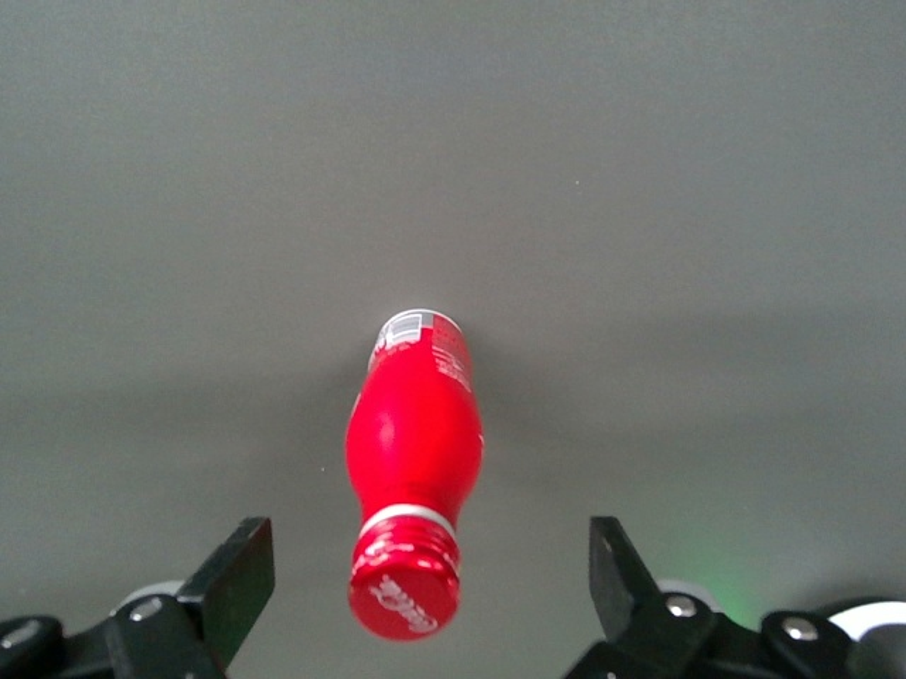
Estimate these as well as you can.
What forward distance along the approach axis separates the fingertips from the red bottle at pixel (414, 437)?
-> 26 mm
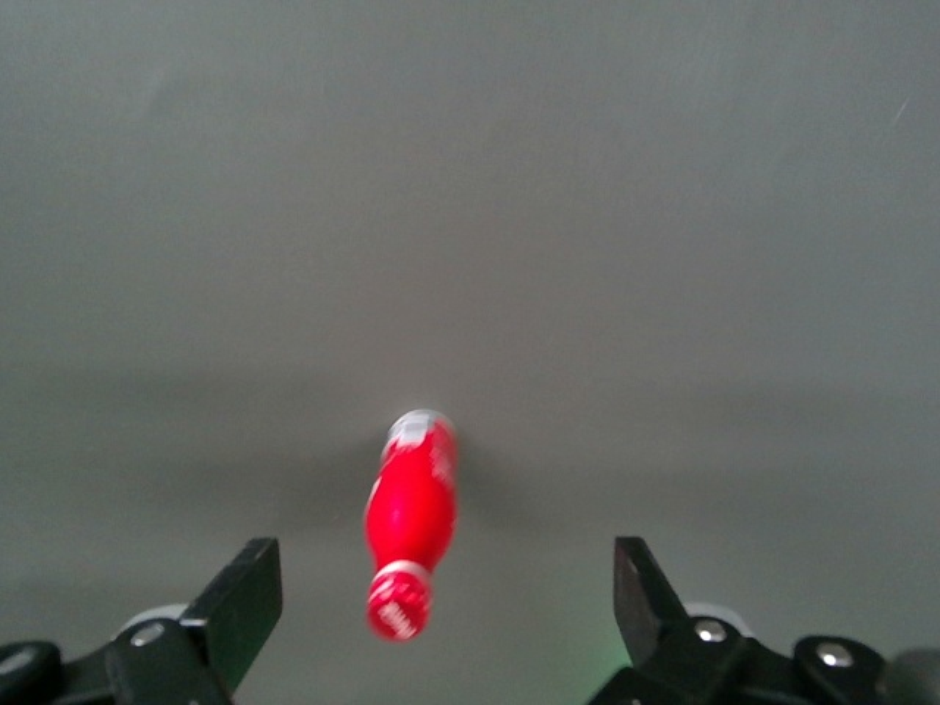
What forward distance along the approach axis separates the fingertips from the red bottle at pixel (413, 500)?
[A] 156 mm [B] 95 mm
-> [A]
